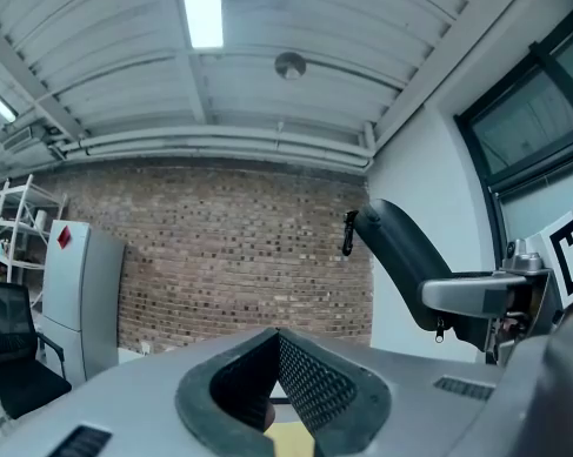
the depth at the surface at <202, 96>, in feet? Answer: Roughly 4.3 feet from the viewpoint.
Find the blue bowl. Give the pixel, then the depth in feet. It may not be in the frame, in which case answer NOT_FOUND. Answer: NOT_FOUND
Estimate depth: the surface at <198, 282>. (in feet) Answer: Depth: 4.8 feet.
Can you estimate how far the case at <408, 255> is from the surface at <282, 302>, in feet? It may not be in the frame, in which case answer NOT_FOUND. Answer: It comes to 5.1 feet.
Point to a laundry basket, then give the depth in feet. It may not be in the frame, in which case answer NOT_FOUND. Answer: NOT_FOUND
